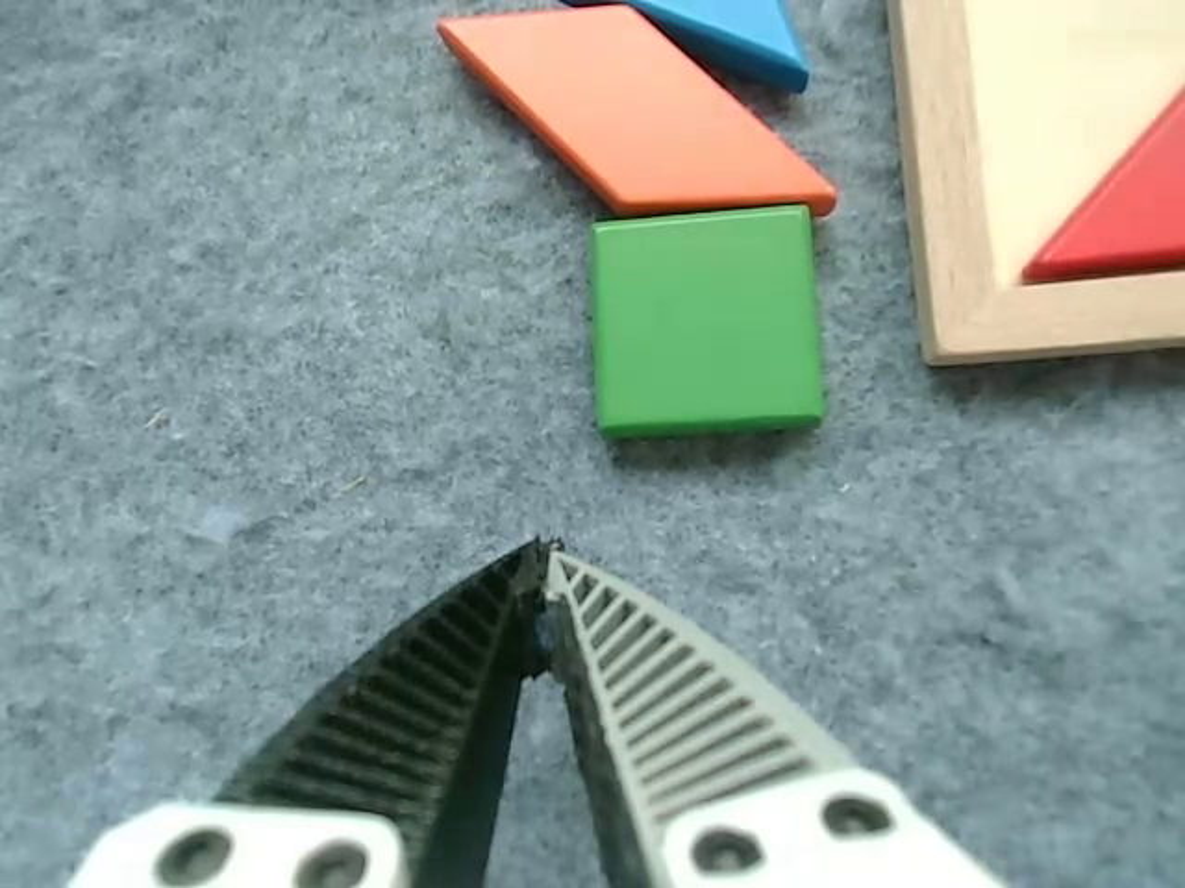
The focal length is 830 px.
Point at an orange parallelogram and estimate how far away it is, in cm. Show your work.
Pixel: (636, 108)
Edges: (579, 177), (688, 58)
Size in pixels = √((688 − 579)² + (177 − 58)²) = 161 px
Physical size ≈ 2.6 cm
Depth = focal length × physical size / size in pixels = 830 × 2.6 / 161 = 13.4 cm
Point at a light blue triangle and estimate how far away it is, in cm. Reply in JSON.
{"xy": [737, 28], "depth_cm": 13.6}
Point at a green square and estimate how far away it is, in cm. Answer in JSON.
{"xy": [708, 320], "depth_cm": 13.0}
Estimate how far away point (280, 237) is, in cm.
15.4
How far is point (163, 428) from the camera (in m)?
0.153
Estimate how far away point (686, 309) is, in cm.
13.1
